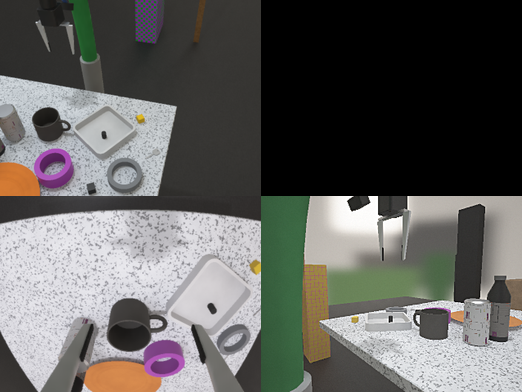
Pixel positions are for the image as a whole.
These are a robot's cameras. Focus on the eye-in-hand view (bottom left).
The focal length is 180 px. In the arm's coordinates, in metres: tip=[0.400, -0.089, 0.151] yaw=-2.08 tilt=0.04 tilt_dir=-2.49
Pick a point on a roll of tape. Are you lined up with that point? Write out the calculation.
Roll of tape: at (161, 352)
Going straight down, the gripper lands at: (137, 247)
Offset right in the picture ≈ 0.059 m
Offset up in the picture ≈ -0.247 m
Picture right, in the arm's axes = (cos(yaw), sin(yaw)) = (cos(-2.08), sin(-2.08)) = (-0.487, -0.873)
Picture up, in the arm's axes = (-sin(yaw), cos(yaw)) = (0.873, -0.487)
Move = offset right × picture right + offset up × picture up = 0.059 × (-0.487, -0.873) + (-0.247) × (0.873, -0.487) = (-0.244, 0.069) m
Goal = tip + move = (0.400, -0.089) + (-0.244, 0.069) = (0.156, -0.020) m
Distance to move = √((-0.244)² + 0.069²) = 0.254 m
Lined up (within 0.02 m)? 0.254 ≥ 0.02, so no
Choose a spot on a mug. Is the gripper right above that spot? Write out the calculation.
Mug: at (131, 331)
Going straight down, the gripper lands at: (137, 247)
Offset right in the picture ≈ -0.013 m
Offset up in the picture ≈ -0.198 m
Picture right, in the arm's axes = (cos(yaw), sin(yaw)) = (cos(-2.08), sin(-2.08)) = (-0.487, -0.873)
Picture up, in the arm's axes = (-sin(yaw), cos(yaw)) = (0.873, -0.487)
Move = offset right × picture right + offset up × picture up = -0.013 × (-0.487, -0.873) + (-0.198) × (0.873, -0.487) = (-0.167, 0.108) m
Goal = tip + move = (0.400, -0.089) + (-0.167, 0.108) = (0.233, 0.019) m
Distance to move = √((-0.167)² + 0.108²) = 0.199 m
Lined up (within 0.02 m)? 0.199 ≥ 0.02, so no
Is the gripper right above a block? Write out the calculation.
Block: at (256, 267)
Going straight down, the gripper lands at: (137, 247)
Offset right in the picture ≈ 0.267 m
Offset up in the picture ≈ -0.032 m
Picture right, in the arm's axes = (cos(yaw), sin(yaw)) = (cos(-2.08), sin(-2.08)) = (-0.487, -0.873)
Picture up, in the arm's axes = (-sin(yaw), cos(yaw)) = (0.873, -0.487)
Move = offset right × picture right + offset up × picture up = 0.267 × (-0.487, -0.873) + (-0.032) × (0.873, -0.487) = (-0.158, -0.218) m
Goal = tip + move = (0.400, -0.089) + (-0.158, -0.218) = (0.242, -0.307) m
Distance to move = √((-0.158)² + (-0.218)²) = 0.269 m
Lined up (within 0.02 m)? 0.269 ≥ 0.02, so no
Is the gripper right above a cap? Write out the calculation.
Cap: at (212, 308)
Going straight down, the gripper lands at: (137, 247)
Offset right in the picture ≈ 0.171 m
Offset up in the picture ≈ -0.131 m
Picture right, in the arm's axes = (cos(yaw), sin(yaw)) = (cos(-2.08), sin(-2.08)) = (-0.487, -0.873)
Picture up, in the arm's axes = (-sin(yaw), cos(yaw)) = (0.873, -0.487)
Move = offset right × picture right + offset up × picture up = 0.171 × (-0.487, -0.873) + (-0.131) × (0.873, -0.487) = (-0.198, -0.085) m
Goal = tip + move = (0.400, -0.089) + (-0.198, -0.085) = (0.202, -0.174) m
Distance to move = √((-0.198)² + (-0.085)²) = 0.215 m
Lined up (within 0.02 m)? 0.215 ≥ 0.02, so no
